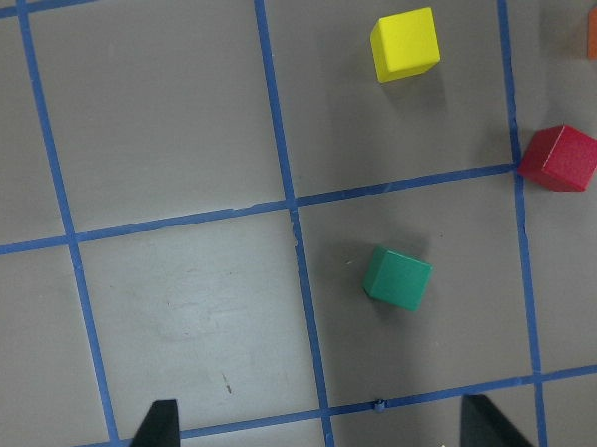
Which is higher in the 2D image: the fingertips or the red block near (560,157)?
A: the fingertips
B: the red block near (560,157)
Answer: B
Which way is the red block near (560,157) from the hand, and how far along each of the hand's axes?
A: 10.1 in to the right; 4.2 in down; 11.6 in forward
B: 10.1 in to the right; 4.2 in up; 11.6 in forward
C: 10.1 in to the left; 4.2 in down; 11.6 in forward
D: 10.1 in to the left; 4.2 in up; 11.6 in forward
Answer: B
